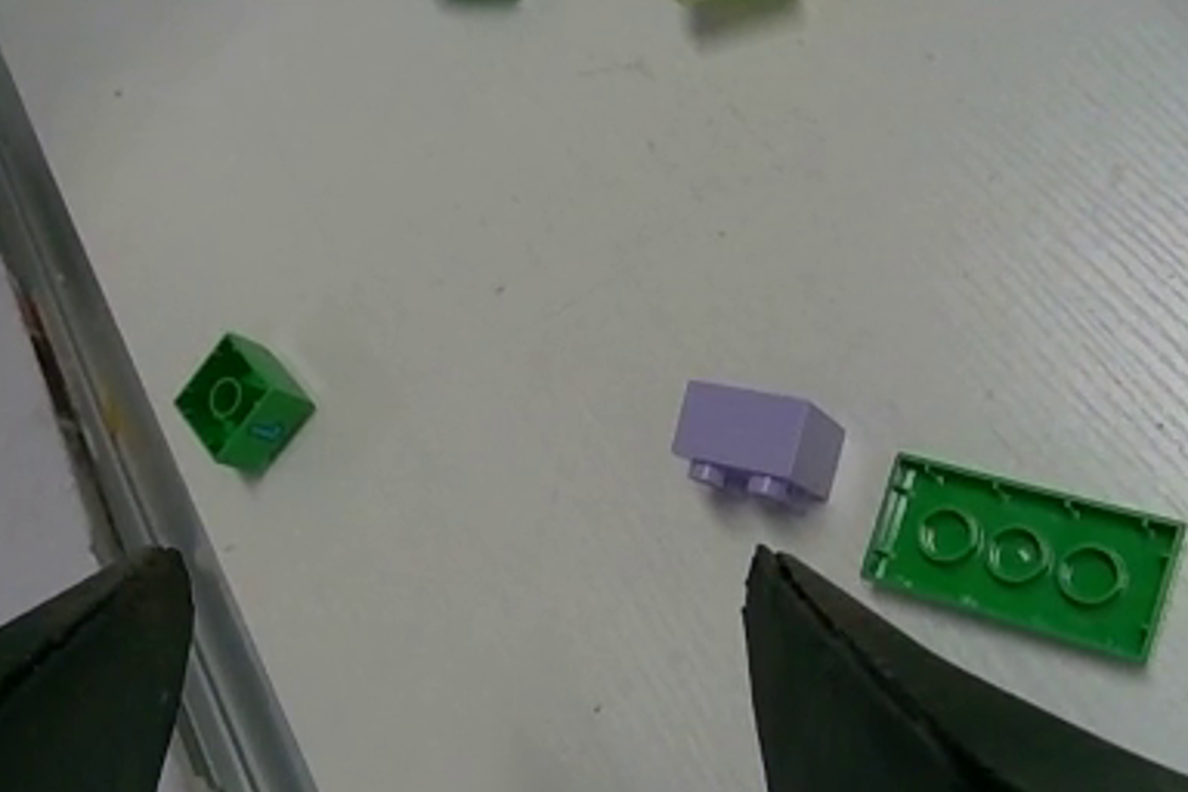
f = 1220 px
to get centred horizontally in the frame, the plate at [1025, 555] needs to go left.
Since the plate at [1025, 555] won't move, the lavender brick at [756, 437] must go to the right in the image to meet it.
